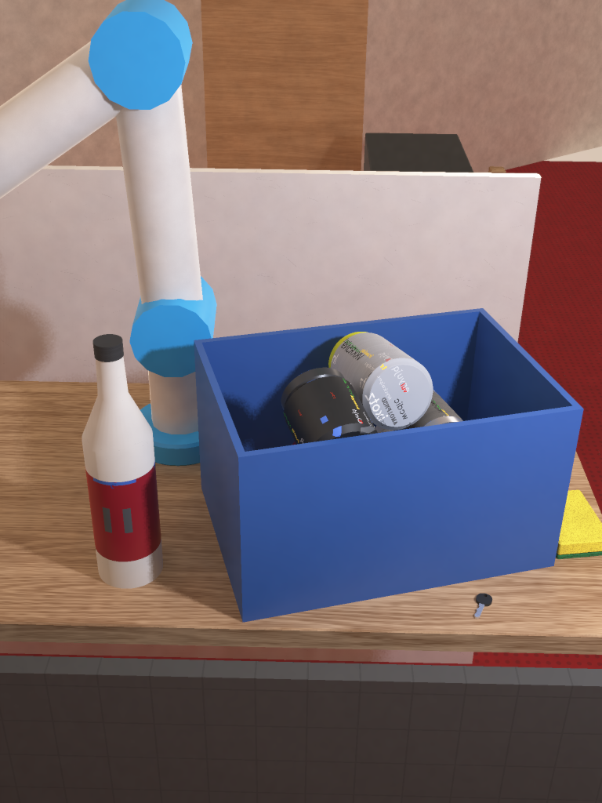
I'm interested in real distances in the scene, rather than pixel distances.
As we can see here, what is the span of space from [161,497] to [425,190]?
75.6 cm

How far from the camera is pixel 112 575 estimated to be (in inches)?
43.51

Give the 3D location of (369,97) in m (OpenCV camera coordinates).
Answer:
(0.334, -1.481, 4.704)

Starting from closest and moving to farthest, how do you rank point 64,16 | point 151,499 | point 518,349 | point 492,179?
point 151,499 → point 518,349 → point 492,179 → point 64,16

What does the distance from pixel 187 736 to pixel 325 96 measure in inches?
109.74

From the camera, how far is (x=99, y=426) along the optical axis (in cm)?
101.4

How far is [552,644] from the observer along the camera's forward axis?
1.063 metres

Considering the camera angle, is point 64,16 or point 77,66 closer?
point 77,66

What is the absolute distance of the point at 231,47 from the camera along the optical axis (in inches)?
127.07

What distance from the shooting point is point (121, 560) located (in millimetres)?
1089

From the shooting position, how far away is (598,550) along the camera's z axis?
1.165 m

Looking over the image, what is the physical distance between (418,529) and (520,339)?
274.0cm

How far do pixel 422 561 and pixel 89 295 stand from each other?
0.954 meters

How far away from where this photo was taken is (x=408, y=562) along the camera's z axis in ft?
3.567

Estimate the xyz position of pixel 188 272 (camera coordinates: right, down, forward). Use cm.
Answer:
(-14.2, -16.3, 121.8)

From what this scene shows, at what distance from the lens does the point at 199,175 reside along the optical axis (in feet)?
5.477

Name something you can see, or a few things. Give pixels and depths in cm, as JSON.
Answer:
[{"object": "bottle", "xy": [121, 476], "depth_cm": 103.1}, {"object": "jar", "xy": [383, 379], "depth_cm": 105.3}]

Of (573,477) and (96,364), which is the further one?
(573,477)
